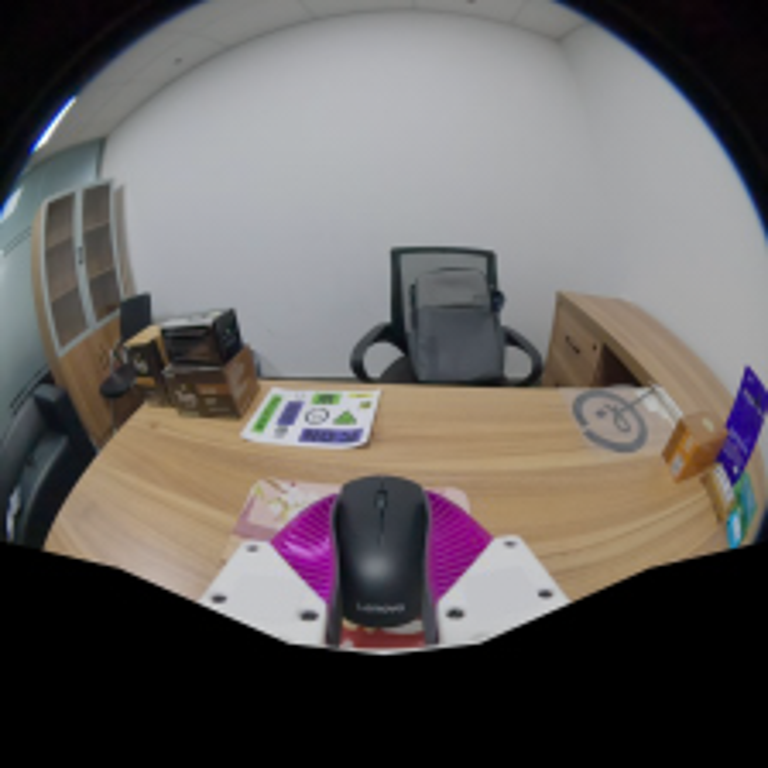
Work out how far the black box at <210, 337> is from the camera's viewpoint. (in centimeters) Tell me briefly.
About 38.7 centimetres.
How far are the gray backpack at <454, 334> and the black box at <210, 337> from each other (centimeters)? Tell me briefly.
Looks like 78.4 centimetres.
